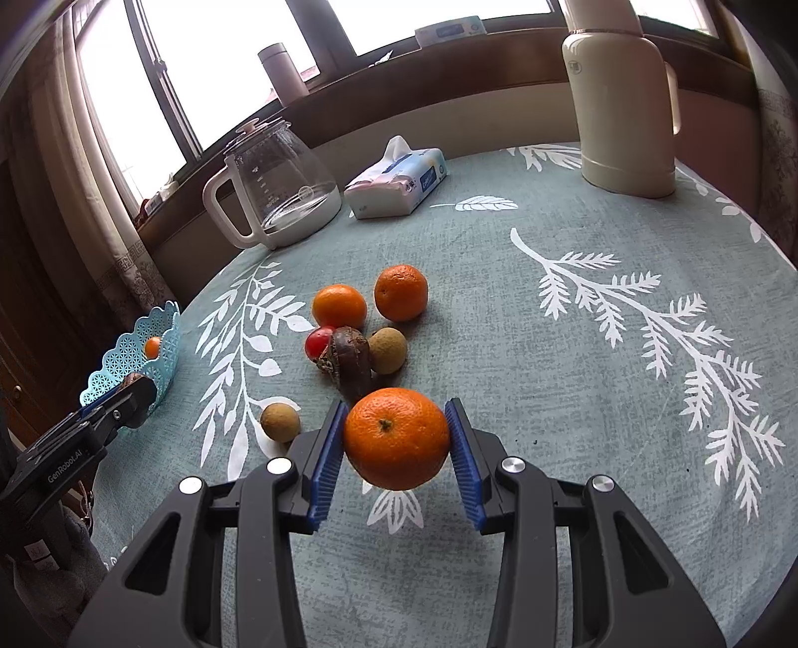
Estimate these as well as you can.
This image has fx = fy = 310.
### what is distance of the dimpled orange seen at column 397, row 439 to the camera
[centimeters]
I'd estimate 9.6 cm.

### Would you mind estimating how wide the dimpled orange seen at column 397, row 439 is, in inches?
Around 1.5 in across.

